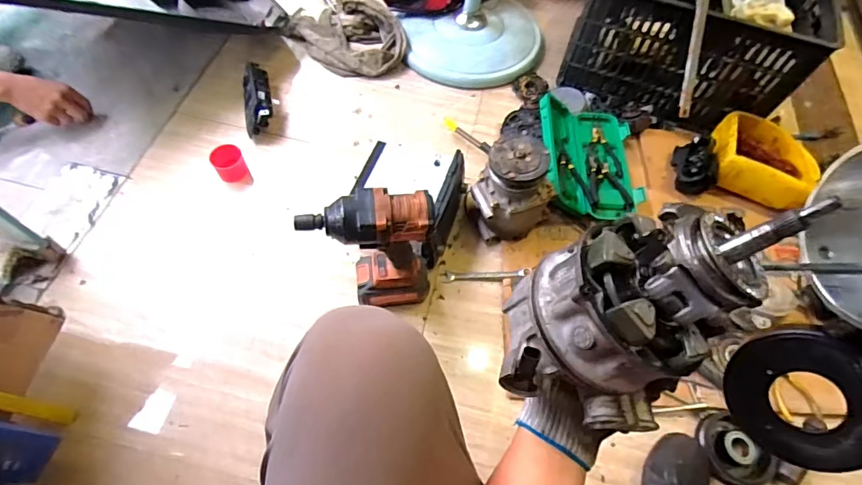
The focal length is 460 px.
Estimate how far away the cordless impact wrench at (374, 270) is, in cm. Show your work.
Edges: (294, 229), (434, 230)
True size parallel to the image plane ≈ 22.2 cm
Size in the image = √((434 - 294)² + (230 - 229)²) = 140 px
Distance from the camera = focal length × true size / size in the image = 460 × 22.2 / 140 = 72.9 cm
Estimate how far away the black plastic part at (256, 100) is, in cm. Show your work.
Edges: (249, 62), (254, 137)
True size parallel to the image plane ≈ 17.8 cm
Size in the image = √((254 - 249)² + (137 - 62)²) = 75 px
Distance from the camera = focal length × true size / size in the image = 460 × 17.8 / 75 = 109.2 cm
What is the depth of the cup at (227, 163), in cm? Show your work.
Edges: (222, 144), (238, 183)
True size parallel to the image plane ≈ 9.0 cm
Size in the image = √((238 - 222)² + (183 - 144)²) = 42 px
Distance from the camera = focal length × true size / size in the image = 460 × 9.0 / 42 = 98.6 cm
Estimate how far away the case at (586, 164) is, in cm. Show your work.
Edges: (550, 92), (581, 216)
True size parallel to the image plane ≈ 27.3 cm
Size in the image = √((581 - 550)² + (216 - 92)²) = 128 px
Distance from the camera = focal length × true size / size in the image = 460 × 27.3 / 128 = 98.1 cm
